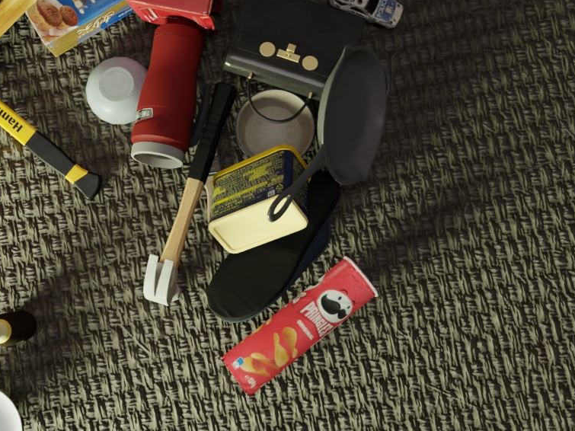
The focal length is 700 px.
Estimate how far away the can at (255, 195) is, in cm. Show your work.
Edge pixels: (289, 146), (227, 252)
True size across the view ≈ 17.0 cm
Size in the image = sqrt((289 - 227)^2 + (252 - 146)^2) = 123 px
Distance = focal length * true size / size in the image = 700 * 17.0 / 123 = 96.7 cm
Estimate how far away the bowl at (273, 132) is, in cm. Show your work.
Edge pixels: (236, 123), (315, 123)
True size across the view ≈ 11.7 cm
Size in the image = 315 - 236 = 79 px
Distance = focal length * true size / size in the image = 700 * 11.7 / 79 = 103.7 cm
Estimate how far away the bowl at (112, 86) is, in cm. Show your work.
Edge pixels: (115, 57), (115, 124)
True size across the view ≈ 10.3 cm
Size in the image = 124 - 57 = 67 px
Distance = focal length * true size / size in the image = 700 * 10.3 / 67 = 107.6 cm
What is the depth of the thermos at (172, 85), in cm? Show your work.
Edge pixels: (182, 20), (155, 167)
True size across the view ≈ 22.0 cm
Size in the image = sqrt((182 - 155)^2 + (167 - 20)^2) = 149 px
Distance = focal length * true size / size in the image = 700 * 22.0 / 149 = 103.4 cm
